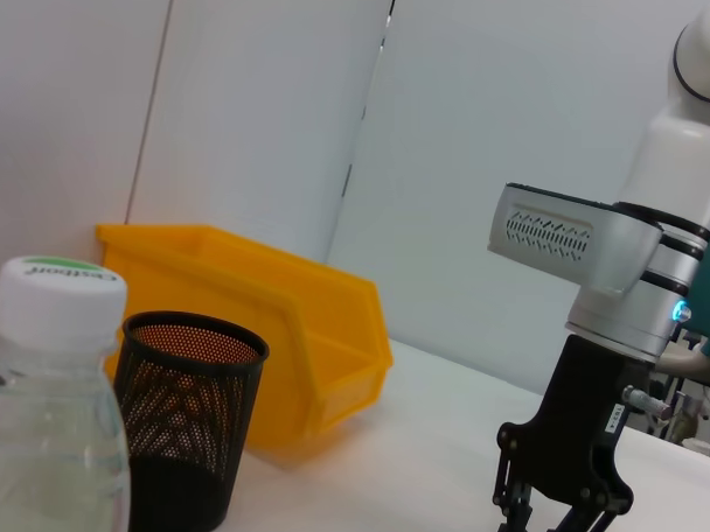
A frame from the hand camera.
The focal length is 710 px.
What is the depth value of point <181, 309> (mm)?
The distance from the camera to point <181, 309> is 523 mm.
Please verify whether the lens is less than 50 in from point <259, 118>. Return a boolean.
true
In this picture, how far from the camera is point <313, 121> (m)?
The distance between the lens and point <313, 121> is 0.800 m.
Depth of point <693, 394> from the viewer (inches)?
Along the camera's viewing axis, point <693, 394> is 91.7 in out.
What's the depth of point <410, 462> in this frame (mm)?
Point <410, 462> appears at a camera distance of 564 mm.
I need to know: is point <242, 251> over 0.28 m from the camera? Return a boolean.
true
